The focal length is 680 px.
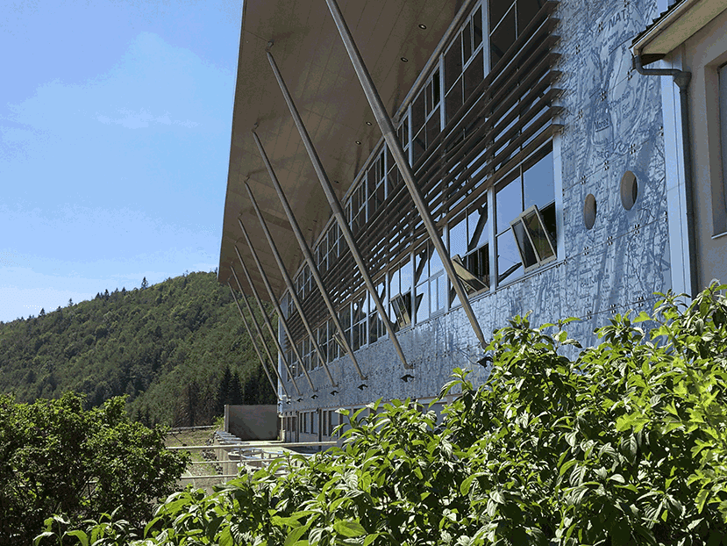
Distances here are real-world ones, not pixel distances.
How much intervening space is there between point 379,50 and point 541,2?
6.72 m

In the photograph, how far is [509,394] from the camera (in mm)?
3196

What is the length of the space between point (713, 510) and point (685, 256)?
5128mm

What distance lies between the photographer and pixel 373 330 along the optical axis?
73.6 feet

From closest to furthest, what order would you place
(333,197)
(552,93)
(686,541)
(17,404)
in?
(686,541), (552,93), (17,404), (333,197)

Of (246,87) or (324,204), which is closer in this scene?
(246,87)

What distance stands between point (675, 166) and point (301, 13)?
36.9ft

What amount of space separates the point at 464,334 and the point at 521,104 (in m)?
4.85

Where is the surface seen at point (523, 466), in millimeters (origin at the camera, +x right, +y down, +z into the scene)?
(655, 794, 2781)

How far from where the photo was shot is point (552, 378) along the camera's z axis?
122 inches

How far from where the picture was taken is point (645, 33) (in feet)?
23.5

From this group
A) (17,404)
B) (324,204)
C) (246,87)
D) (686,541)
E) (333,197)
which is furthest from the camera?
(324,204)

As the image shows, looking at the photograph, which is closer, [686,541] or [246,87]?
[686,541]

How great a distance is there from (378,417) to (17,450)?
30.2ft

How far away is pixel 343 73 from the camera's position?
17577mm

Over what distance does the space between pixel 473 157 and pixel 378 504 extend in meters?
10.8

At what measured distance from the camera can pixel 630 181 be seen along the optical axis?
7.88m

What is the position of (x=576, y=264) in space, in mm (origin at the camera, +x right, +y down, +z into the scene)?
(2823, -110, 8978)

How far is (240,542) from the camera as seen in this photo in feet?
7.49

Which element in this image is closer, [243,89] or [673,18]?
[673,18]

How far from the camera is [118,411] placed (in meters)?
12.5

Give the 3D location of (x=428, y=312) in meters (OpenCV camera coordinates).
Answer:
(1.56, 0.96, 16.33)

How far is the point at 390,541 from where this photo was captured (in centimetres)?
216
